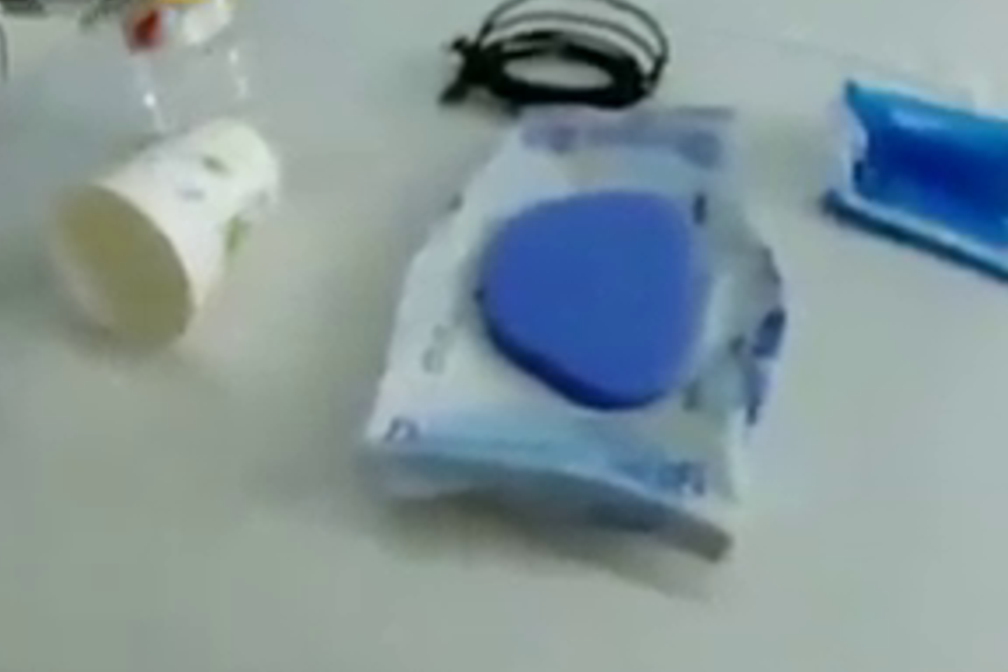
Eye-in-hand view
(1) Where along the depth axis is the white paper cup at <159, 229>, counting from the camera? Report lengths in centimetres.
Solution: It's about 22.5 cm away.
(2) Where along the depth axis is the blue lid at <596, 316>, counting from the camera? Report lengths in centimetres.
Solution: It's about 24.1 cm away.
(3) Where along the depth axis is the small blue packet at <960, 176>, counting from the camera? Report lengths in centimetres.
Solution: It's about 27.8 cm away.
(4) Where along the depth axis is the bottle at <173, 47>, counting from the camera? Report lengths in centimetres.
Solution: It's about 32.2 cm away.
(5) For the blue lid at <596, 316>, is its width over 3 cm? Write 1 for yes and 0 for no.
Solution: 1
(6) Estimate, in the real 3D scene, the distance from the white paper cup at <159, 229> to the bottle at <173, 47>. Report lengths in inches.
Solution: They're about 6.4 in apart.
